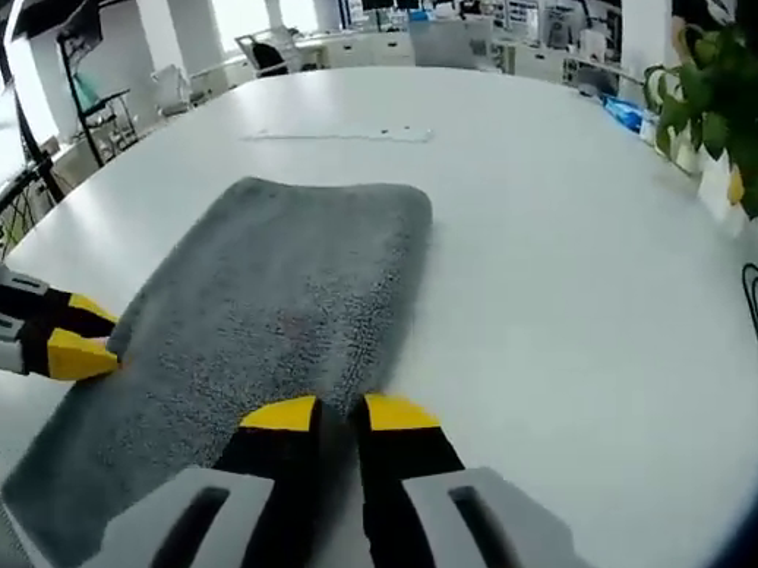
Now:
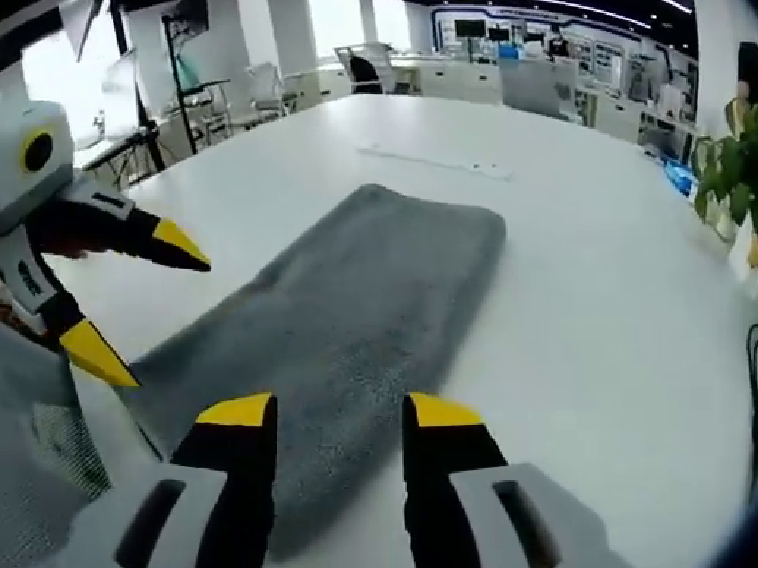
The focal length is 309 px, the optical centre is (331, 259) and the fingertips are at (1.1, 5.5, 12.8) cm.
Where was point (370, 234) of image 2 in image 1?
[243, 249]
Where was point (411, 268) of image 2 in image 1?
[310, 273]
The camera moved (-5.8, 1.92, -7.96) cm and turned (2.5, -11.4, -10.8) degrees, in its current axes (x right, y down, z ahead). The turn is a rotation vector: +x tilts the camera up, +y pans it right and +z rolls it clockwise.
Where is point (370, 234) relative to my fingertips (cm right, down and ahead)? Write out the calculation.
In image 1: (243, 249)
Lens distortion: small
With the camera's turn undone = (243, 249) rotated by (-2.5, 11.4, 10.8) degrees = (308, 252)
Parallax in x = 308 − 370 = -62 px
Pixels from centre = 308 − 331 = -23 px
Depth = (focal length × move right − pixels from centre × move ahead) ÷ parallax = (309 × (-5.8) − (-23) × (-7.96)) ÷ (-62) = (-1792.2 − 183.08) ÷ (-62) = -1975.28 ÷ (-62) = 31.9 cm
Right of the camera = (x − centre x) × depth ÷ focal length = (370 − 331) × 31.9 ÷ 309 = 4.0 cm
Down from the camera = (y − centre y) × depth ÷ focal length = (234 − 259) × 31.9 ÷ 309 = -2.6 cm
From the fingertips = (right, down, depth) − fingertips = (4.0, -2.6, 31.9) − (1.1, 5.5, 12.8) = (2.9, -8.1, 19.1) cm
Between the fingers? no
